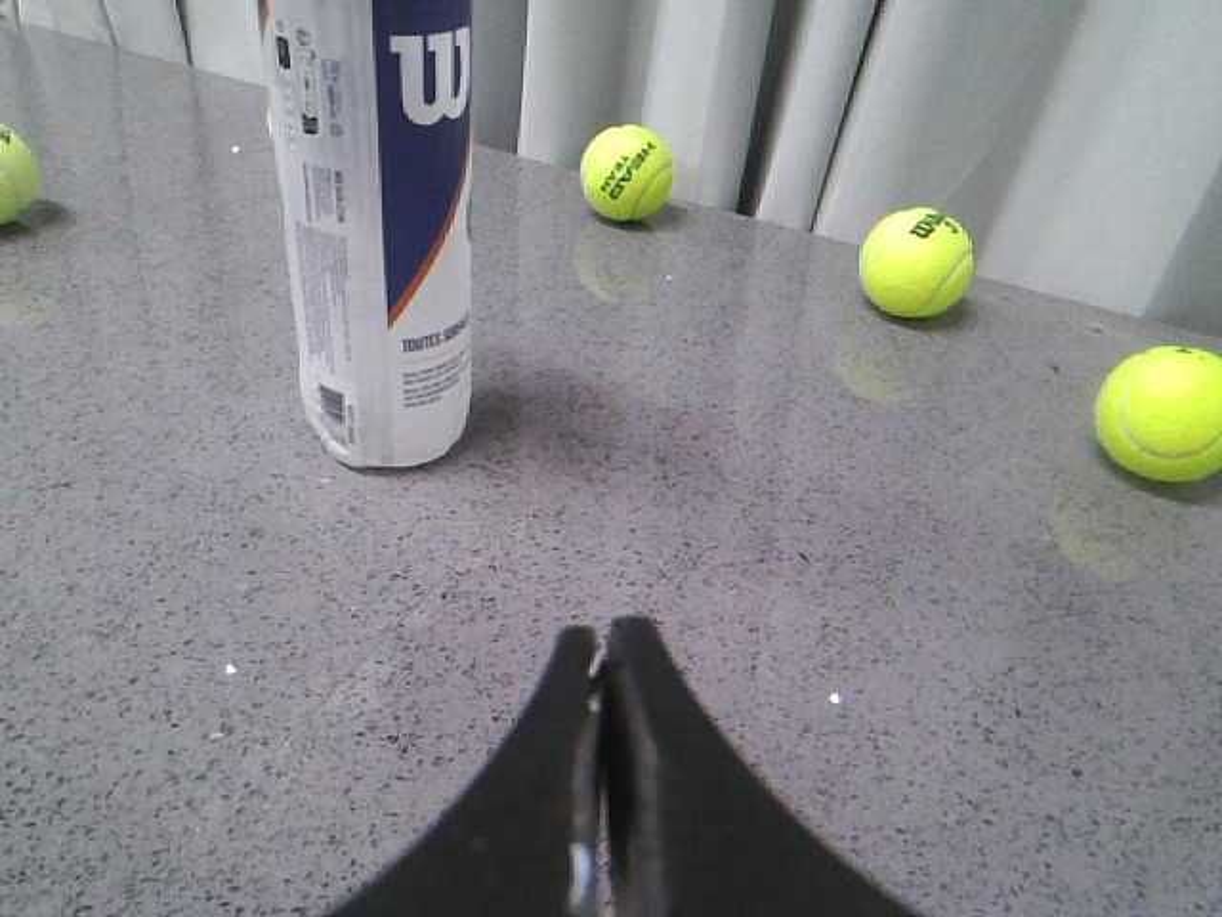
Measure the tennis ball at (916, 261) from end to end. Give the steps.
Physical span: about 6.5 cm
Endpoints: (860, 261), (972, 261)
Apparent span = 972 - 860 = 112 px
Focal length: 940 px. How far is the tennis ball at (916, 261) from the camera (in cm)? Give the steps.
Distance from the camera = focal length * physical span / apparent span = 940 * 6.5 / 112 = 54.6 cm
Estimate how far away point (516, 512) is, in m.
0.40
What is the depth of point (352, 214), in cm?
33.9
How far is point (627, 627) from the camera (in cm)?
10.7
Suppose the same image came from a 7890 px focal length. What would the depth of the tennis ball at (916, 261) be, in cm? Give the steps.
Distance from the camera = focal length * physical span / apparent span = 7890 * 6.5 / 112 = 457.9 cm
